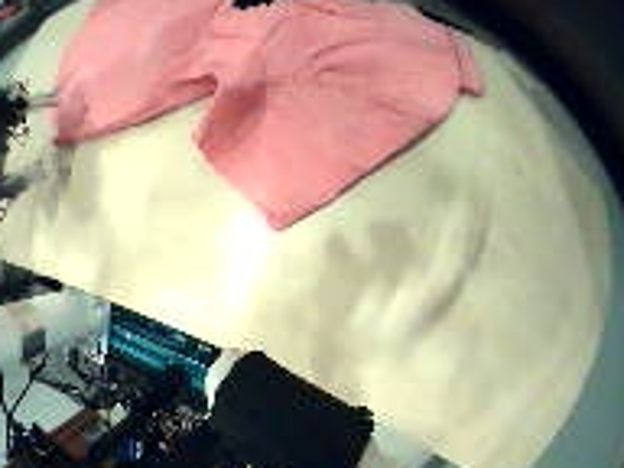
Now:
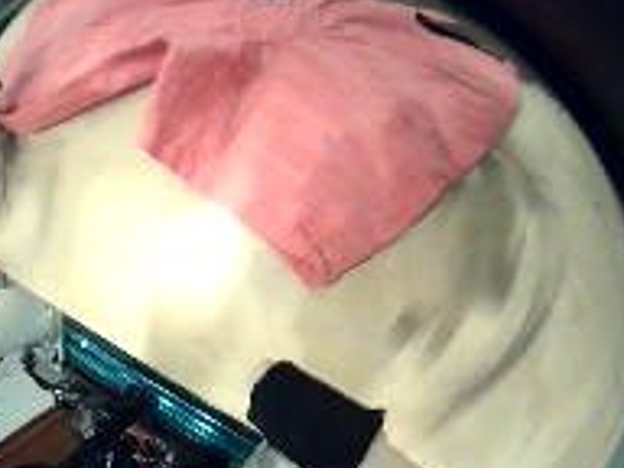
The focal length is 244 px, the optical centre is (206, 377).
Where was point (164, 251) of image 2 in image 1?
[207, 255]
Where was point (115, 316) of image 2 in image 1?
[167, 303]
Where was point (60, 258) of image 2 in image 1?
[118, 263]
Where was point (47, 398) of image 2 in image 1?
[62, 412]
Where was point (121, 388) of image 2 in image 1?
[160, 370]
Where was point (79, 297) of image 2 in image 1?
[136, 292]
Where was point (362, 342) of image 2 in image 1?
[339, 301]
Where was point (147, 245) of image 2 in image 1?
[195, 251]
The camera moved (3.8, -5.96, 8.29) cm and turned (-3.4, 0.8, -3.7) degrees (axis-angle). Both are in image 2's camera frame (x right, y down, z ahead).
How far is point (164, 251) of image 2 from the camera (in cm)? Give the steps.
In image 1: (207, 255)
Lens distortion: too large to triangulate
Estimated depth ≈ 16.8 cm
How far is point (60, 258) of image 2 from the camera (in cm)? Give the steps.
In image 1: (118, 263)
Lens distortion: too large to triangulate
Estimated depth ≈ 21.8 cm
